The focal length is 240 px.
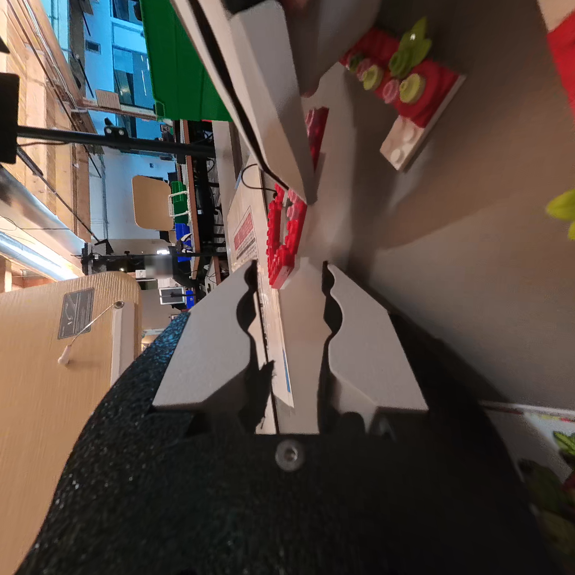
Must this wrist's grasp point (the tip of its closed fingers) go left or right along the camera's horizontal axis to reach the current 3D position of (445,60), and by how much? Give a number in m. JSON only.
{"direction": "right", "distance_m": 0.055}

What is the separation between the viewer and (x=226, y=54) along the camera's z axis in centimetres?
7.7

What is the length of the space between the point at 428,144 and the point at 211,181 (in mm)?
4359

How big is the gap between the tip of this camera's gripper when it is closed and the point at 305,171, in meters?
0.063

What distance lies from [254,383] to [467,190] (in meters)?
0.096

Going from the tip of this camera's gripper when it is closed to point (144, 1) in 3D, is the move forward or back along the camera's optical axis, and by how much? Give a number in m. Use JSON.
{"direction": "forward", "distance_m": 0.041}

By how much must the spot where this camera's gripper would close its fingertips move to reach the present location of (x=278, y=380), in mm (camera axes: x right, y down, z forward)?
(-10, 118, 115)

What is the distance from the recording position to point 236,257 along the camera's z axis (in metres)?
0.410

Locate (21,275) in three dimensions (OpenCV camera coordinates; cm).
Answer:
(-462.6, -20.0, 418.9)

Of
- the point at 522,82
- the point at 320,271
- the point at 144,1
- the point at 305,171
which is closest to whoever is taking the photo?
the point at 522,82

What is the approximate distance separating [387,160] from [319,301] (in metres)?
0.097

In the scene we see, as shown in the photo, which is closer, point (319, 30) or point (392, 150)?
point (319, 30)

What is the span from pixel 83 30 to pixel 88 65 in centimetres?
57.1

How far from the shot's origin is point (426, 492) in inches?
1.76

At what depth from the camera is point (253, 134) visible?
0.115 m

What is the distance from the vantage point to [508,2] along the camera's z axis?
2.69 inches

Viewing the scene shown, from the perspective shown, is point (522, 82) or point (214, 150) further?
point (214, 150)

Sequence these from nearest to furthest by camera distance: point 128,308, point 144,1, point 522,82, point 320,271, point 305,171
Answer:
point 522,82, point 305,171, point 320,271, point 144,1, point 128,308

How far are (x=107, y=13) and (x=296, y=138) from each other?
7617 millimetres

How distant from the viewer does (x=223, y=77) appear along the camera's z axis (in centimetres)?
10.4

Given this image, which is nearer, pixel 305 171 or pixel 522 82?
pixel 522 82

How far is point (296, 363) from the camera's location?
8.64 inches

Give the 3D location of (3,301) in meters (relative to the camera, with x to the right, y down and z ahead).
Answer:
(-0.398, 0.019, 0.338)

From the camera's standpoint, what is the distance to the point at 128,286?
0.355 meters

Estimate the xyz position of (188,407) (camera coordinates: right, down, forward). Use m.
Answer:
(-0.026, 0.031, 0.062)

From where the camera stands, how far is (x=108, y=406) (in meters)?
0.062

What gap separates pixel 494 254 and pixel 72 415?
0.399 metres
